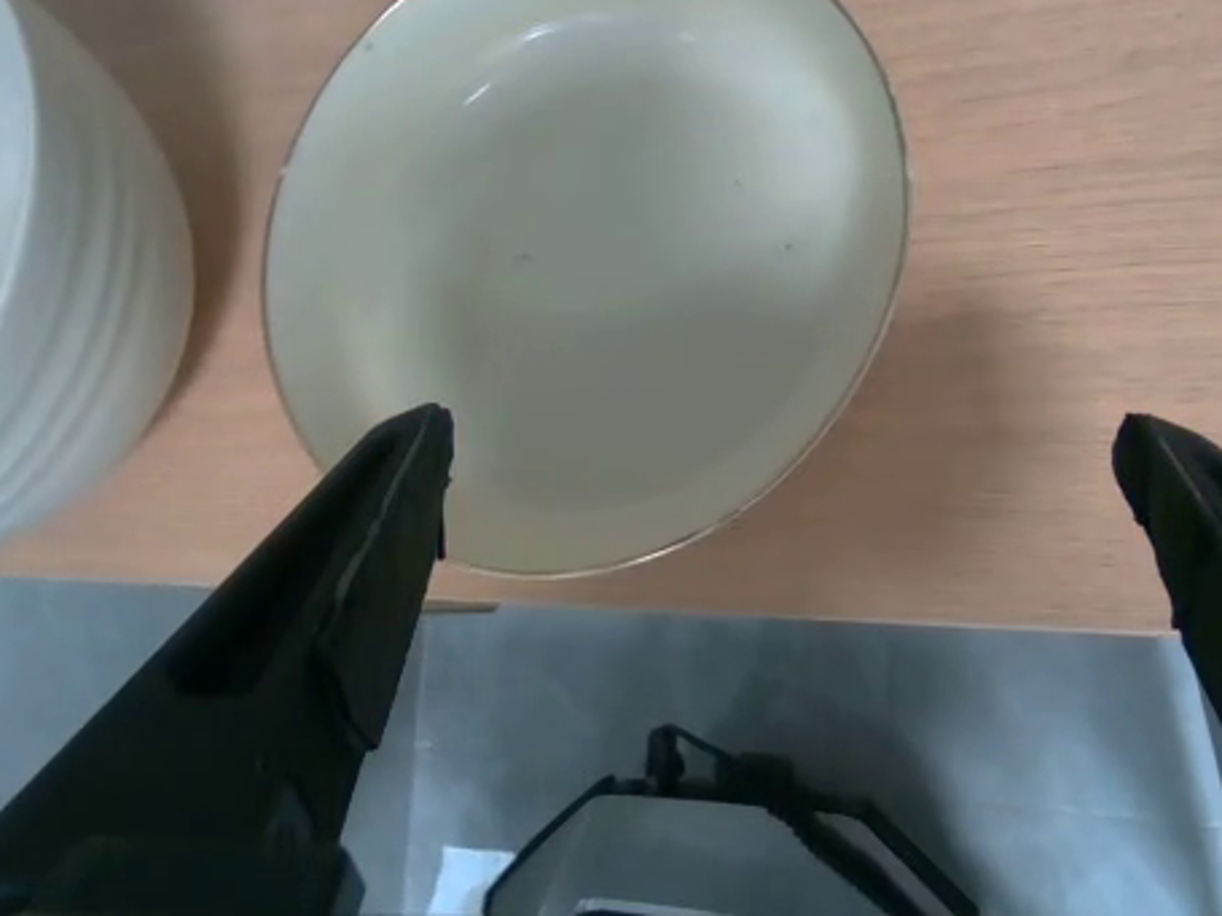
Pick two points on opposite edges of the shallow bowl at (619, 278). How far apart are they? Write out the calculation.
Real span ~ 14.8 cm
Endpoints: (264, 278), (901, 278)
Apparent span = 901 - 264 = 637 px
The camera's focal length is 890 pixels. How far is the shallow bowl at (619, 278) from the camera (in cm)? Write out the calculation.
Distance from the camera = focal length * real span / apparent span = 890 * 14.8 / 637 = 20.7 cm
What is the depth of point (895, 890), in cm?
70.7
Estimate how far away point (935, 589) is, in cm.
18.6
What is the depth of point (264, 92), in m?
0.264
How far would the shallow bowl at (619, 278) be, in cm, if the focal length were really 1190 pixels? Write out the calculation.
Distance from the camera = focal length * real span / apparent span = 1190 * 14.8 / 637 = 27.6 cm
